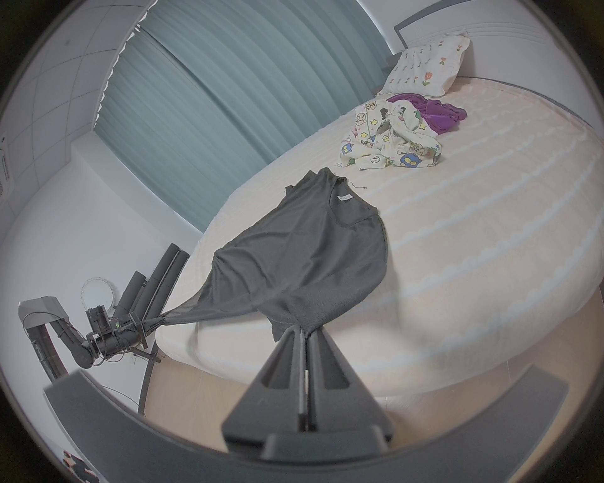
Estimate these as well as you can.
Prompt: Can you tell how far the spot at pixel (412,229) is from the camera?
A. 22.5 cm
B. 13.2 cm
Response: A.

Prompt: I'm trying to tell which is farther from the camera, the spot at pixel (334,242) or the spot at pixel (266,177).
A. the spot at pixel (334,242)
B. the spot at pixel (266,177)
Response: B.

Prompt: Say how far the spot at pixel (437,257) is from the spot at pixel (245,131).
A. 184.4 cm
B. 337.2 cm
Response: A.

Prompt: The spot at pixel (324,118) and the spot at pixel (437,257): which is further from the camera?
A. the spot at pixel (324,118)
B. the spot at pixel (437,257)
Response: A.

